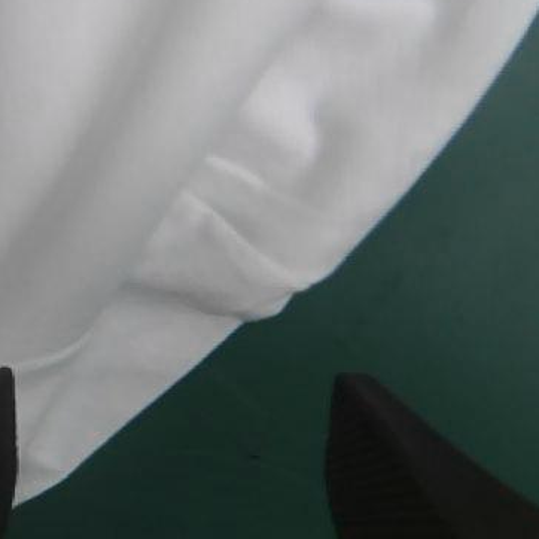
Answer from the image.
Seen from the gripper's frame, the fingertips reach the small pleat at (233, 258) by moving 1.4 cm to the right, 1.1 cm up and 4.4 cm forward.
